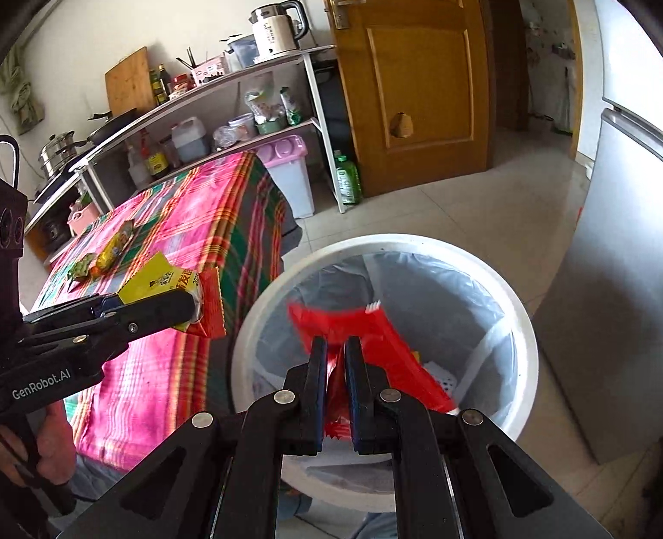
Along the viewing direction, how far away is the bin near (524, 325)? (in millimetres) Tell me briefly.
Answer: About 163 mm from the camera.
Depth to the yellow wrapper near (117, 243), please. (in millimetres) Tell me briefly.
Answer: Somewhere near 302 mm.
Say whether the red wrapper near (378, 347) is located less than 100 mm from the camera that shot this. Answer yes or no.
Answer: No
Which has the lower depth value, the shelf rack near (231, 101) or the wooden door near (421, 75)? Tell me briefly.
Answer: The wooden door, I think.
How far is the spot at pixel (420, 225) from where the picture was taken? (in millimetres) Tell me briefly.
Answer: I'd say 1031 mm.
